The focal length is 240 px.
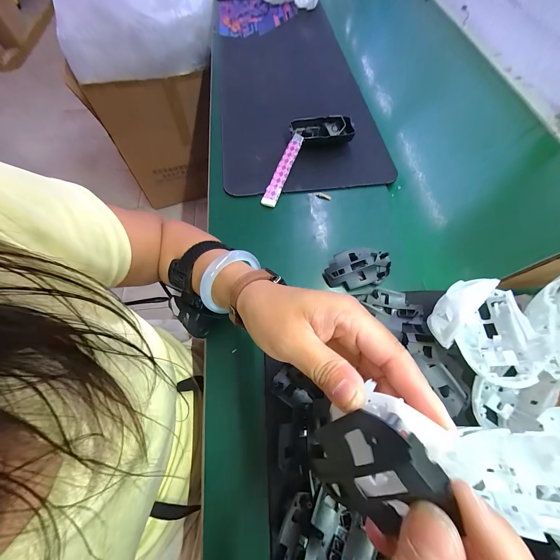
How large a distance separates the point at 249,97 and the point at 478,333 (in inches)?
37.56

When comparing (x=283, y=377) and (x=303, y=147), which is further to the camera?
(x=303, y=147)

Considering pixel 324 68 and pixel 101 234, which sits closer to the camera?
pixel 101 234

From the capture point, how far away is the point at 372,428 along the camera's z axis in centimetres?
10.5

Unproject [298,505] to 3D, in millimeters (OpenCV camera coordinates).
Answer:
(17, 205, 221)

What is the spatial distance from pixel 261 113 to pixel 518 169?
0.87 metres

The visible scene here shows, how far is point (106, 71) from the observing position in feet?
2.51

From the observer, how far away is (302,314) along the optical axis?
0.15 meters

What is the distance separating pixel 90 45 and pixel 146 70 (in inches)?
6.00

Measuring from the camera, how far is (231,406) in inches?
11.11

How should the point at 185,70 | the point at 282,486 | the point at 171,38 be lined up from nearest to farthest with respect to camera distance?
1. the point at 282,486
2. the point at 171,38
3. the point at 185,70

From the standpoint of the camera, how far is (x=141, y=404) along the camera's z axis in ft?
0.62

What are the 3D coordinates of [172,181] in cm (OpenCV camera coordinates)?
(-53.7, -49.4, 121.1)

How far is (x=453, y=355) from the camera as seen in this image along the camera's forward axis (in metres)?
0.28

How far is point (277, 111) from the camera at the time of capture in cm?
99.3

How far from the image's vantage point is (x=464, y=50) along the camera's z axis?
0.69 meters

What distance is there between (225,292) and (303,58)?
833mm

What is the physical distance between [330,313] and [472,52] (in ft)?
3.19

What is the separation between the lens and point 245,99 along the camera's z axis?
2.772ft

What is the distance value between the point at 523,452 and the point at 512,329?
114 millimetres

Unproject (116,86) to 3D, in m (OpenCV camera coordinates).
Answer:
(-0.472, -0.558, 0.699)

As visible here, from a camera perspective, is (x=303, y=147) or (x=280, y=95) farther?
(x=280, y=95)

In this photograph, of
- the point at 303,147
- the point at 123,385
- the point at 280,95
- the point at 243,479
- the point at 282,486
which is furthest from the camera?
the point at 280,95
